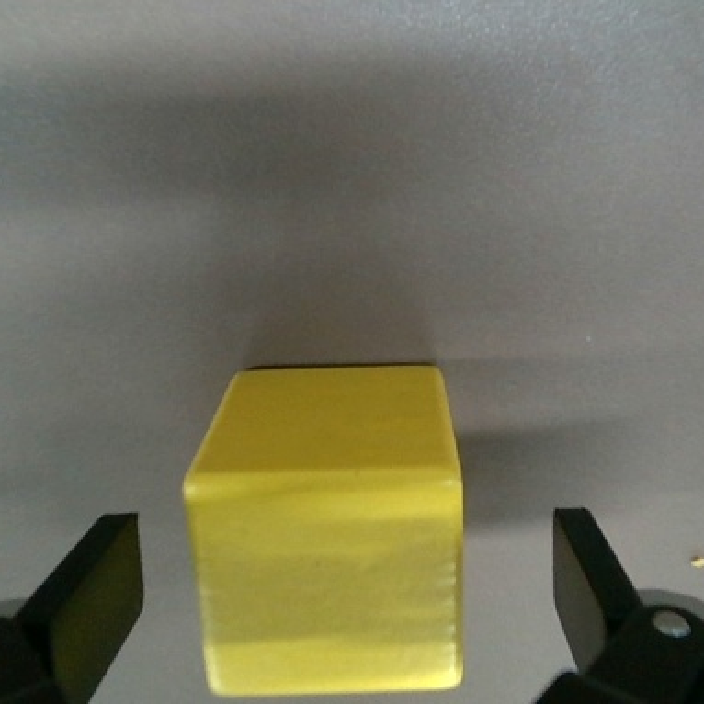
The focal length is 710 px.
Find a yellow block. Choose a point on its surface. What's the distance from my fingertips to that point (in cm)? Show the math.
Where the fingertips would meet: at (347, 524), depth ≈ 16.4 cm
Yellow block: at (322, 482), depth ≈ 12.8 cm
Forward = object depth - fingertip depth = 12.8 - 16.4 = -3.6 cm
Right of the fingertips ≈ -0.2 cm
Down from the fingertips ≈ -2.1 cm
Distance = sqrt(forward^2 + right^2 + down^2) = sqrt((-3.6)^2 + (-0.2)^2 + (-2.1)^2) = 4.2 cm
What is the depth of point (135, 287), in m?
0.16
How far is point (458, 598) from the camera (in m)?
0.13
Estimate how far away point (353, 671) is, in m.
0.14
